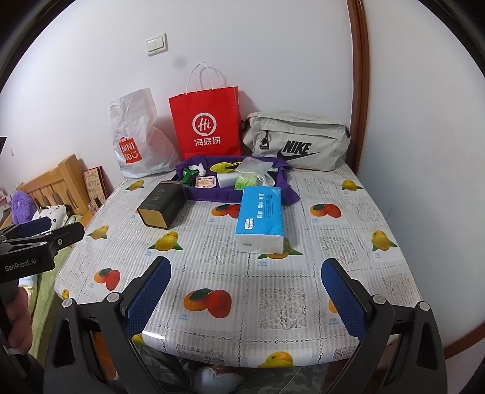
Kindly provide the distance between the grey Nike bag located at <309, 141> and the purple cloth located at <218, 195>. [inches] 13.4 inches
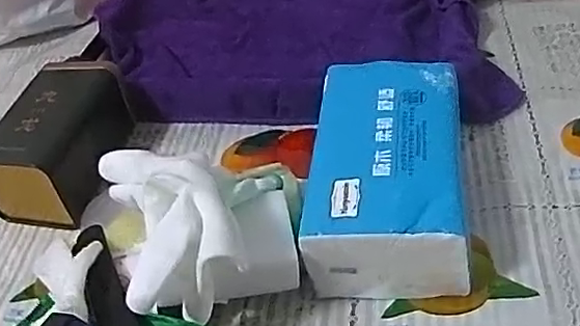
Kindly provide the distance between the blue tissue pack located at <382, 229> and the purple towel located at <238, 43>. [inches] 12.2 inches
